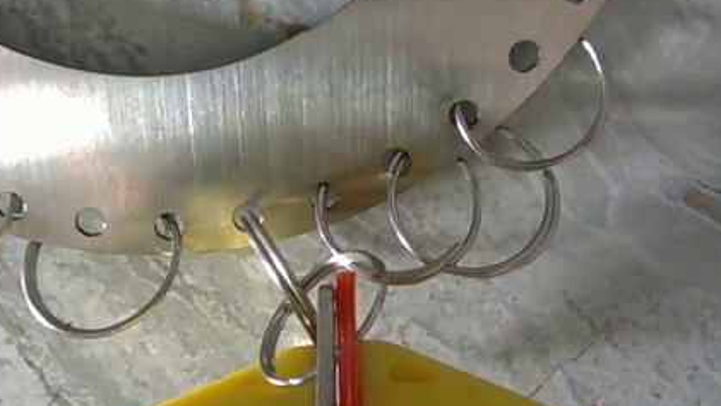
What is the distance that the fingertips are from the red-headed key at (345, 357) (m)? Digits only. 0.026
